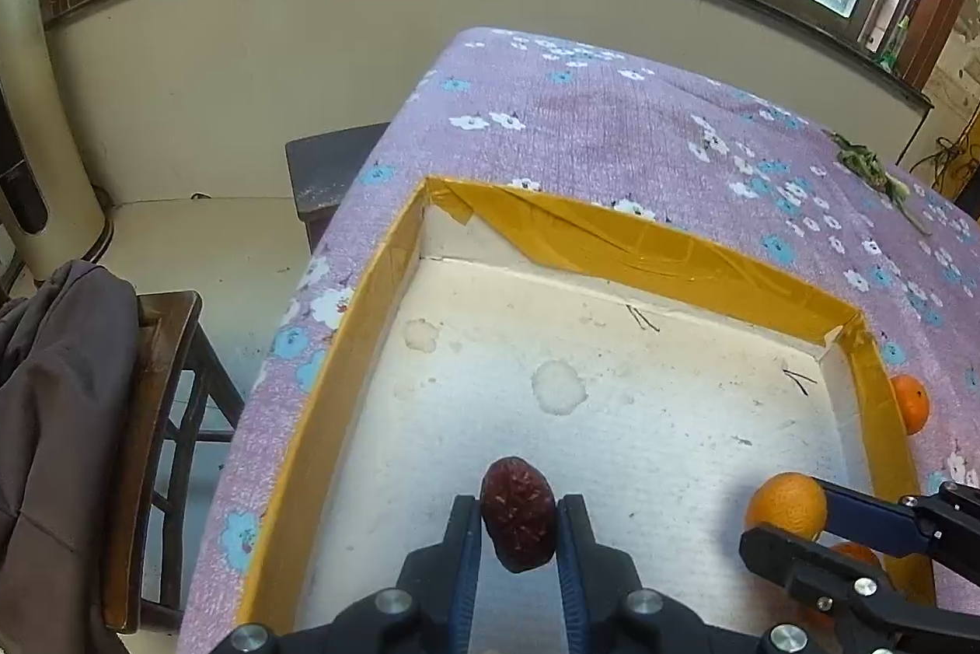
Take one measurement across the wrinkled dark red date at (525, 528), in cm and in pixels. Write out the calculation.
Real size ≈ 3.1 cm
Edge pixels: (501, 458), (538, 567)
Apparent size = √((538 - 501)² + (567 - 458)²) = 115 px
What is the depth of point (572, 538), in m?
0.100
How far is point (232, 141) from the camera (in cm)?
114.6
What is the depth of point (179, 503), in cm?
47.7
